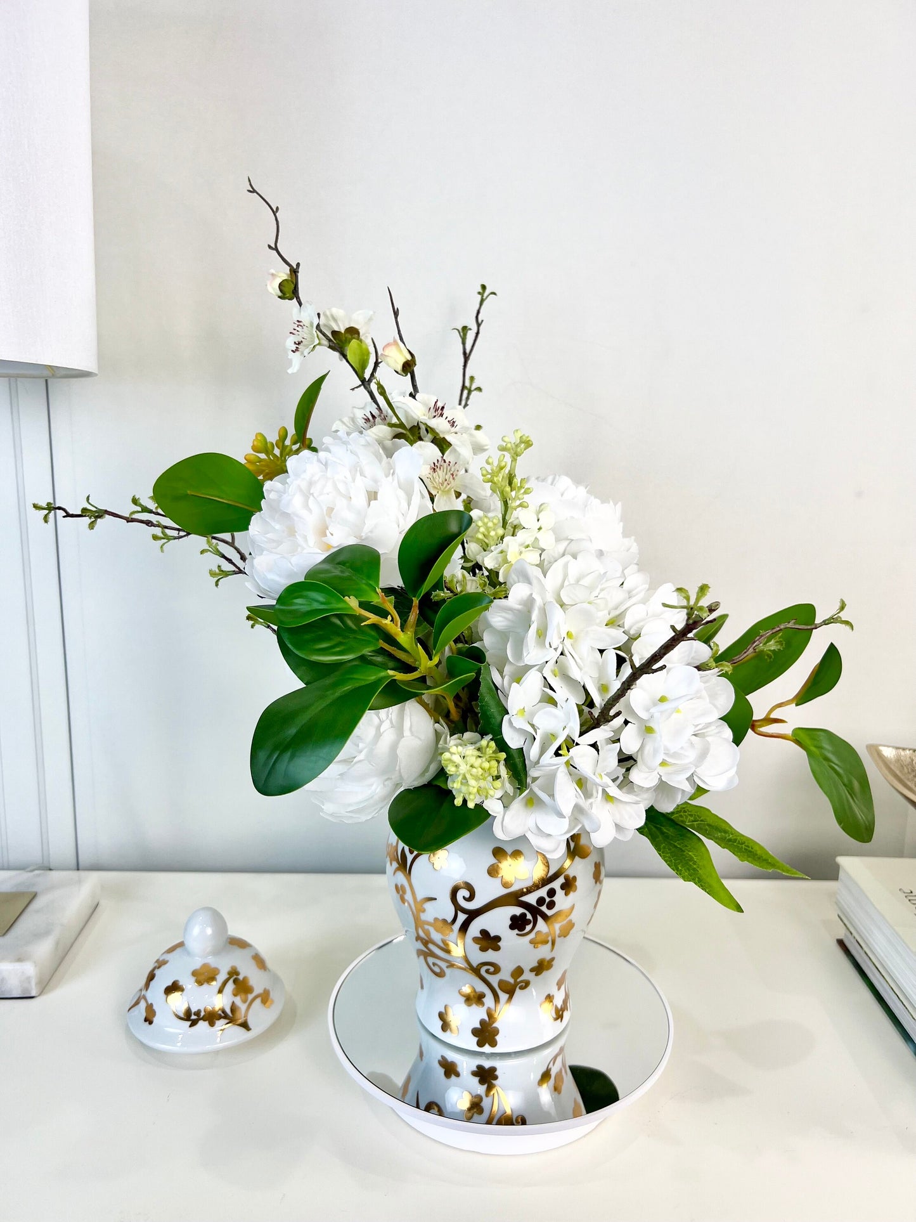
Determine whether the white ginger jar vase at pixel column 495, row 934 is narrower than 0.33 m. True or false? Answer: true
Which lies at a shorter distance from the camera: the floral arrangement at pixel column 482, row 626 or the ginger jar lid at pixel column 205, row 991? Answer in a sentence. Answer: The nearer to the camera, of the floral arrangement at pixel column 482, row 626 and the ginger jar lid at pixel column 205, row 991, is the floral arrangement.
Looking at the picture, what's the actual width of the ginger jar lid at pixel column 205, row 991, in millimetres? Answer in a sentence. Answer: The span of the ginger jar lid at pixel column 205, row 991 from edge to edge is 108 mm.
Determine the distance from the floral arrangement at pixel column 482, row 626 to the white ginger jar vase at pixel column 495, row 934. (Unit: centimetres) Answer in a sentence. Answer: distance from the floral arrangement at pixel column 482, row 626 to the white ginger jar vase at pixel column 495, row 934 is roughly 19.5 cm
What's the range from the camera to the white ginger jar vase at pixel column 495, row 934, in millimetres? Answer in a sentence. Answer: Seen from the camera, the white ginger jar vase at pixel column 495, row 934 lies at a depth of 690 mm.
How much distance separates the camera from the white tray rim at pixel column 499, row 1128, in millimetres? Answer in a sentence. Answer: The camera is separated from the white tray rim at pixel column 499, row 1128 by 687 mm.
